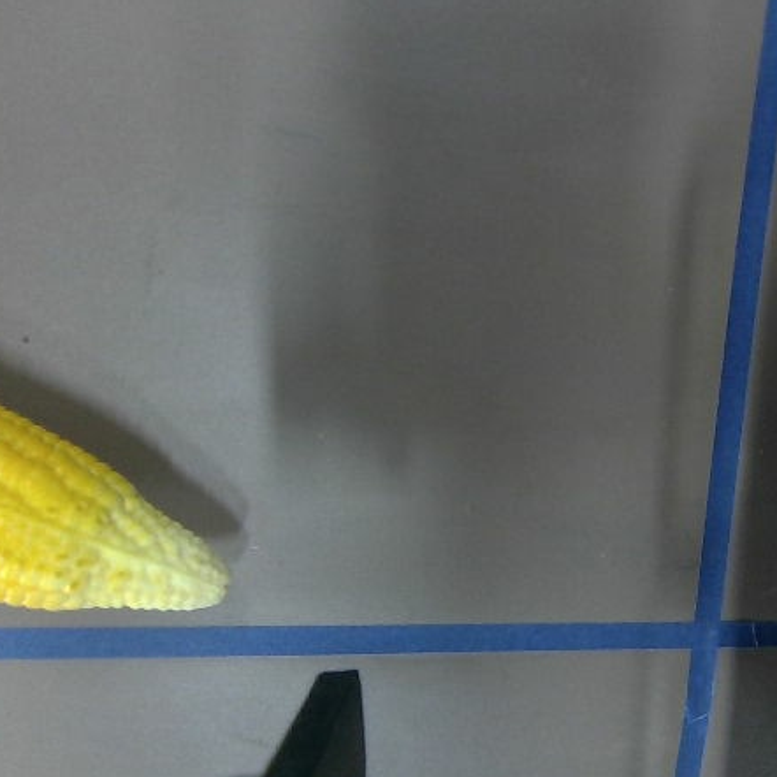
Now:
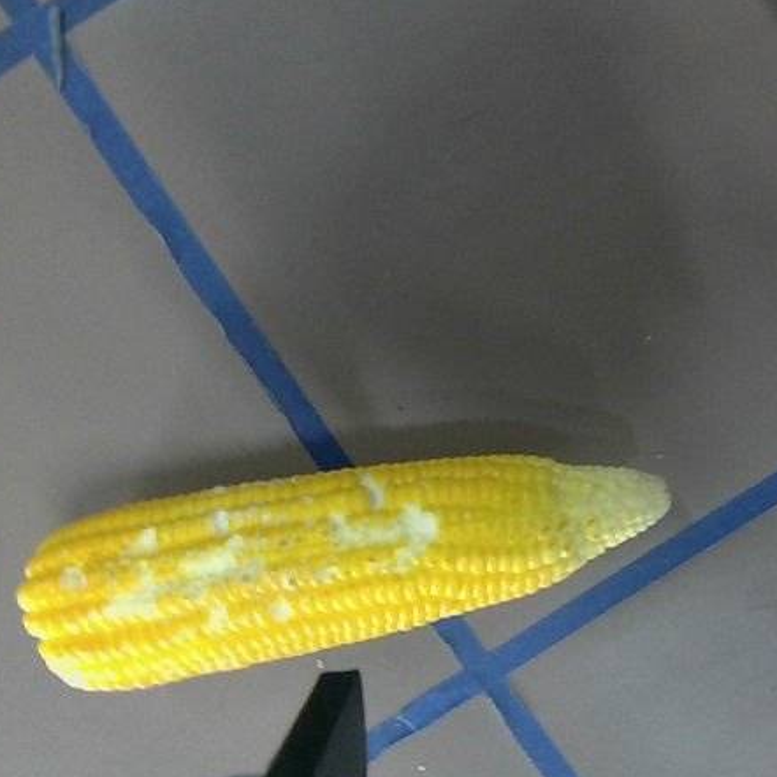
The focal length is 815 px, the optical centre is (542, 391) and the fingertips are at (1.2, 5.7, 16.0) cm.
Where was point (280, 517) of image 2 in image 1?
out of view
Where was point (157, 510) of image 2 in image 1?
out of view
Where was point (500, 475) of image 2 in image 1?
[62, 474]
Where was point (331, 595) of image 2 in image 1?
out of view
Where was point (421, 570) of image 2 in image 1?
out of view
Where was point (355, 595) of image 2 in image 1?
out of view
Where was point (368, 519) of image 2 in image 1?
out of view
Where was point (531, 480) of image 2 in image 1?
[91, 499]
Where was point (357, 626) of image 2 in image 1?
out of view
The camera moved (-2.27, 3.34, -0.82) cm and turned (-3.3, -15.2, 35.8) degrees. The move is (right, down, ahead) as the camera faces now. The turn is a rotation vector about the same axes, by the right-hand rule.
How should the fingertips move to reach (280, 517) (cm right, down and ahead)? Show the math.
Same point in image 1: out of view, so can't triangulate
Estimated depth ≈ 22.5 cm
Right of the camera = (x − centre x) × depth / focal length = (280 − 542) × 22.5 / 815 = -7.2 cm
Down from the camera = (y − centre y) × depth / focal length = (517 − 391) × 22.5 / 815 = 3.5 cm
From the fingertips = (right, down, depth) − fingertips = (-7.2, 3.5, 22.5) − (1.2, 5.7, 16.0) = (-8.4, -2.2, 6.5) cm
Is that point where the fingertips would close? no
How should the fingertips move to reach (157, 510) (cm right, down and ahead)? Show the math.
Same point in image 1: out of view, so can't triangulate
Estimated depth ≈ 23.2 cm
Right of the camera = (x − centre x) × depth / focal length = (157 − 542) × 23.2 / 815 = -11.0 cm
Down from the camera = (y − centre y) × depth / focal length = (510 − 391) × 23.2 / 815 = 3.4 cm
From the fingertips = (right, down, depth) − fingertips = (-11.0, 3.4, 23.2) − (1.2, 5.7, 16.0) = (-12.2, -2.3, 7.2) cm
Is that point where the fingertips would close? no
